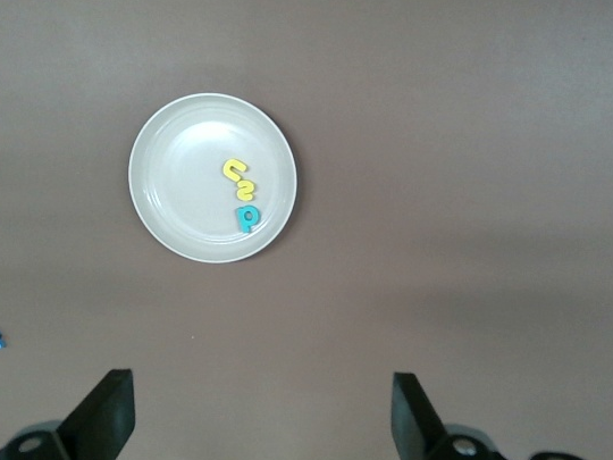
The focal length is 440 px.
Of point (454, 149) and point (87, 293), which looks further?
point (87, 293)

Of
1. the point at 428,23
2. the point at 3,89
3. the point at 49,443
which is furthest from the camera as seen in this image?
the point at 3,89

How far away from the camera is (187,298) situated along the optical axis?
0.569 metres

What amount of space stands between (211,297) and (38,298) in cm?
23.7

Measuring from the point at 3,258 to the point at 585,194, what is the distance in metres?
0.734

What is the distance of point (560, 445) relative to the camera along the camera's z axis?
59.3cm

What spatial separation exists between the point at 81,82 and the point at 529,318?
622mm

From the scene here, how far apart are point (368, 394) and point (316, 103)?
38.1 centimetres

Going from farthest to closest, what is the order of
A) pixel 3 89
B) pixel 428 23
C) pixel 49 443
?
pixel 3 89 > pixel 428 23 > pixel 49 443

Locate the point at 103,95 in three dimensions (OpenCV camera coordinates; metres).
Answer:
(-0.243, -0.161, 0.515)

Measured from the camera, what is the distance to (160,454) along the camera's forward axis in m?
0.623

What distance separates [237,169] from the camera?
0.522 metres

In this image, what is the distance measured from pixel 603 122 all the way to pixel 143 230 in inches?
22.08

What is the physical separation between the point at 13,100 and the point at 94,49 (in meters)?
0.123

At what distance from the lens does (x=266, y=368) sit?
58.6cm

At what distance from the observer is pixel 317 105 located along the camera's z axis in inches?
20.05

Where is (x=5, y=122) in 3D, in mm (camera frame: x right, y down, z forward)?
(-372, -133, 526)

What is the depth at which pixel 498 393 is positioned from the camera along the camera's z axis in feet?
1.906

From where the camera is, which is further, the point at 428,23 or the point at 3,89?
the point at 3,89

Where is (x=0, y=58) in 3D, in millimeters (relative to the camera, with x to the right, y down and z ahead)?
(-367, -206, 509)

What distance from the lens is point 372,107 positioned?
508 millimetres

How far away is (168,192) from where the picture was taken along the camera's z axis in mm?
533

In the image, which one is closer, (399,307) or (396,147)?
(396,147)
